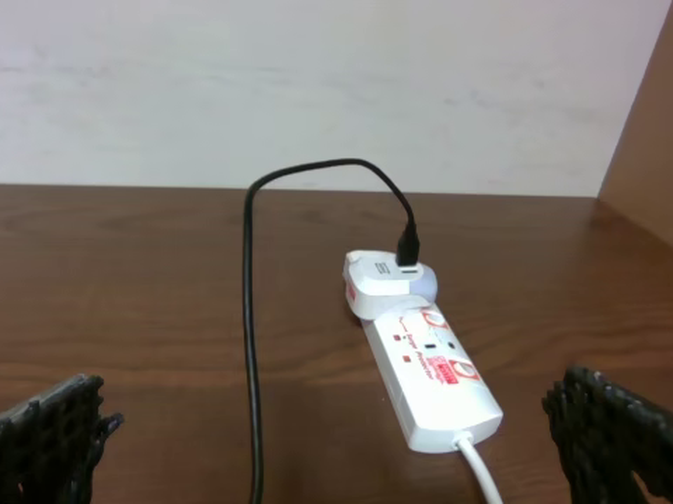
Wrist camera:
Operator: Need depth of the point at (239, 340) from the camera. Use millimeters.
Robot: Estimated at 356 millimeters.
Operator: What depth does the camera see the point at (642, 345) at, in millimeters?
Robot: It's 408 millimeters away.
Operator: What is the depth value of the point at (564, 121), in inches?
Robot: I'd estimate 25.7 inches.
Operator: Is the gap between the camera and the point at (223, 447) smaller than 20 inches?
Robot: Yes
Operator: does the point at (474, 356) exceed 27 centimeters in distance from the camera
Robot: Yes
